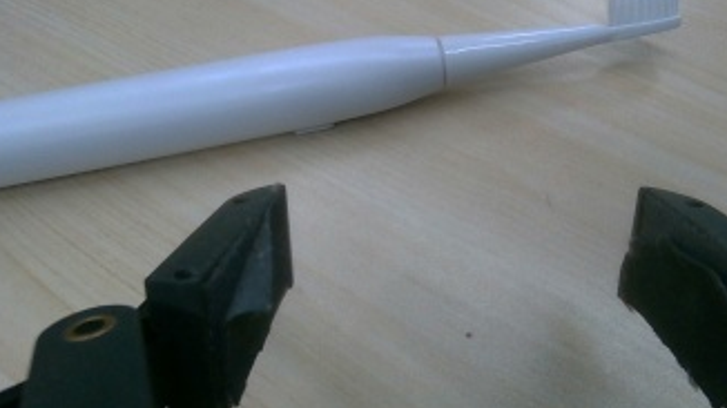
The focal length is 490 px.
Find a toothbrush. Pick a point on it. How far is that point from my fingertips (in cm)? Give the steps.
Where the fingertips would meet: at (452, 208), depth ≈ 11.2 cm
Toothbrush: at (79, 130), depth ≈ 14.1 cm
Ahead = object depth - fingertip depth = 14.1 - 11.2 = 2.9 cm
Right of the fingertips ≈ -10.7 cm
Down from the fingertips ≈ -2.1 cm
Straight-line distance = √(ahead² + right² + down²) = √(2.9² + (-10.7)² + (-2.1)²) = 11.3 cm
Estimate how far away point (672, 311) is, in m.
0.08
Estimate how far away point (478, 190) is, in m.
0.15
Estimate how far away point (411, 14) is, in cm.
18.3
